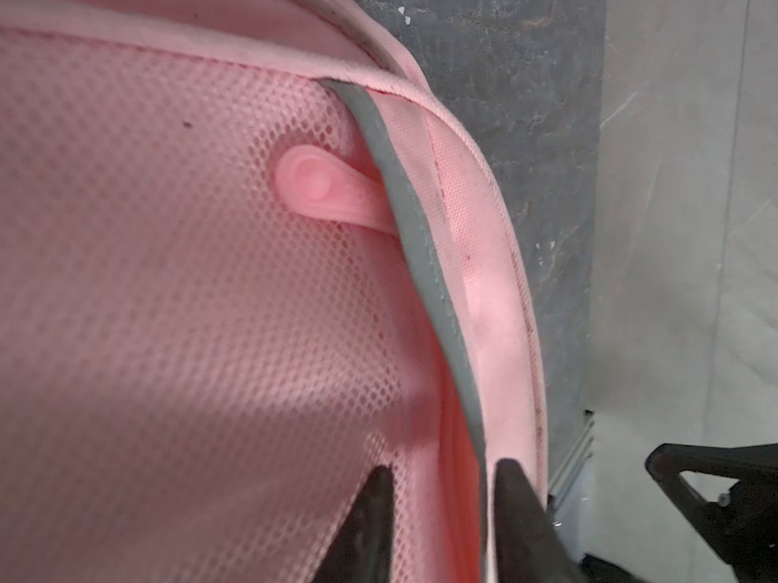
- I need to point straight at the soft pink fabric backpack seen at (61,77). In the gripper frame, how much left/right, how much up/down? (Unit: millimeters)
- left: 57 mm, then up: 82 mm
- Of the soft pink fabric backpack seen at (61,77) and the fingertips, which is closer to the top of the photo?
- the soft pink fabric backpack seen at (61,77)
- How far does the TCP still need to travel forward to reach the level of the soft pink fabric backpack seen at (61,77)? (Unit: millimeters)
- 6 mm
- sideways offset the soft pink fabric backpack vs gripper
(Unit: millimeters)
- left: 57 mm
